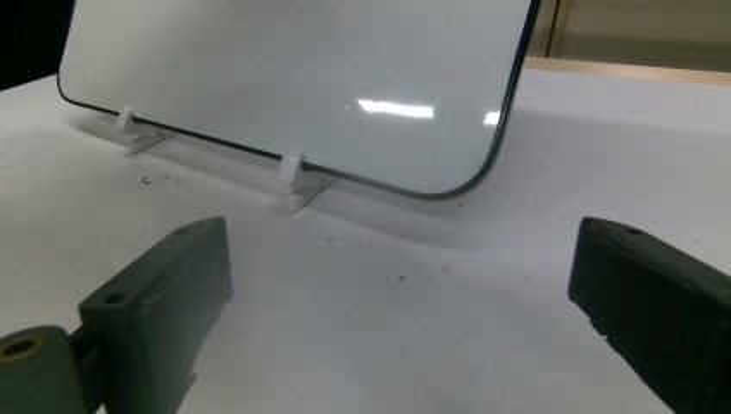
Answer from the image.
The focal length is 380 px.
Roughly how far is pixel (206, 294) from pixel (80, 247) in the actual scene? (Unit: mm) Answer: 182
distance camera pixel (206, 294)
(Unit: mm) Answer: 80
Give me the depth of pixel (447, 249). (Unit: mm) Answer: 188
